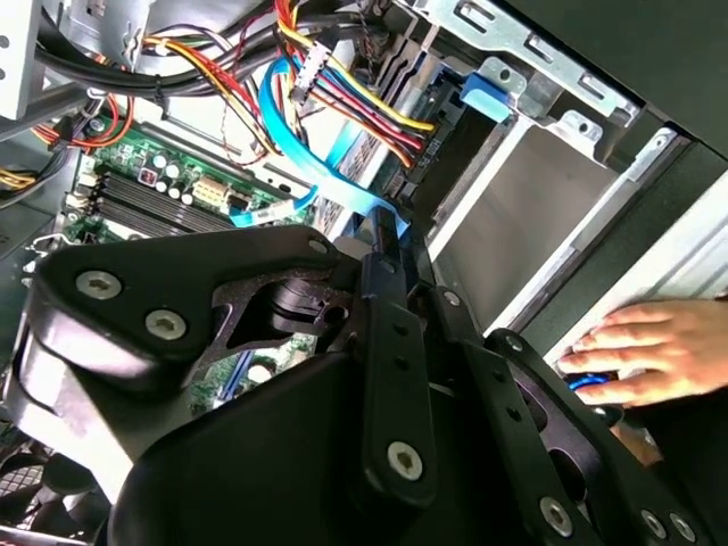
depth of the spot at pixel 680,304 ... 15.5 inches
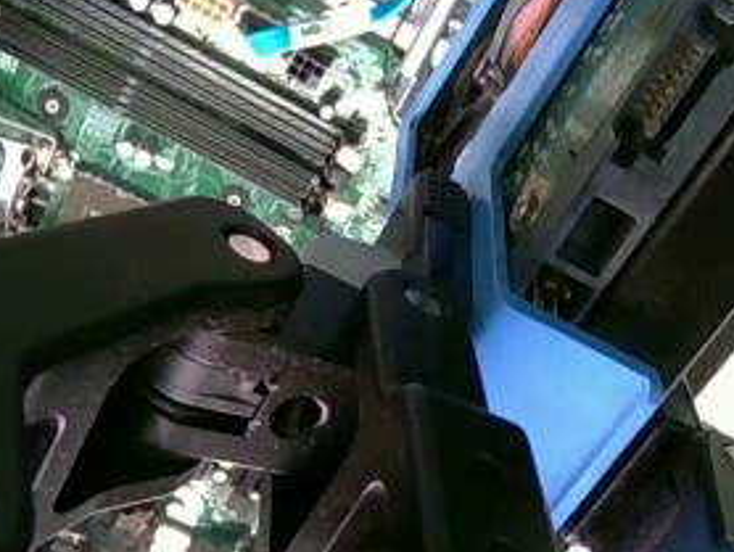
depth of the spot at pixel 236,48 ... 15.3 inches
